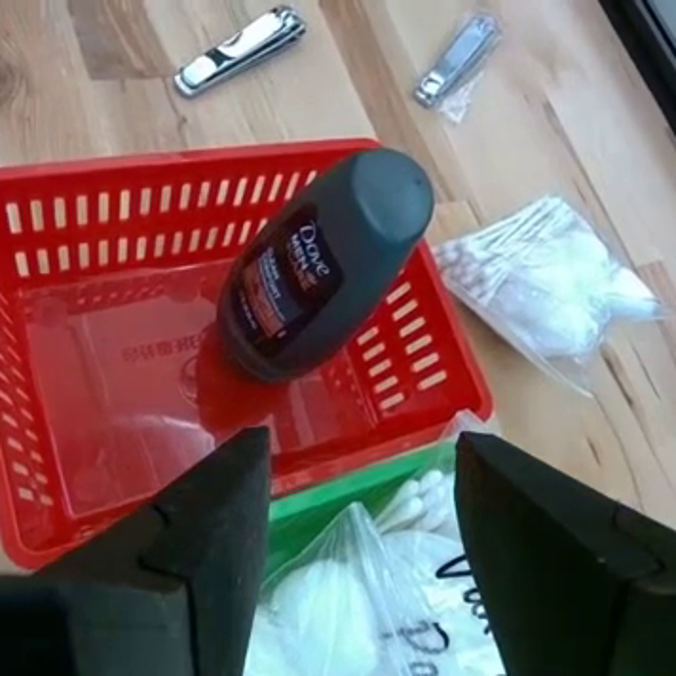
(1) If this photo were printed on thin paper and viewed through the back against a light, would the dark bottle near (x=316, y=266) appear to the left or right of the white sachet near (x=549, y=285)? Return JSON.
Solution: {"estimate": "right"}
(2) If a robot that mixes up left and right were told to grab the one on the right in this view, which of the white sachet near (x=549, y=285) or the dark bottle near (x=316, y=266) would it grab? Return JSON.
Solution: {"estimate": "the dark bottle"}
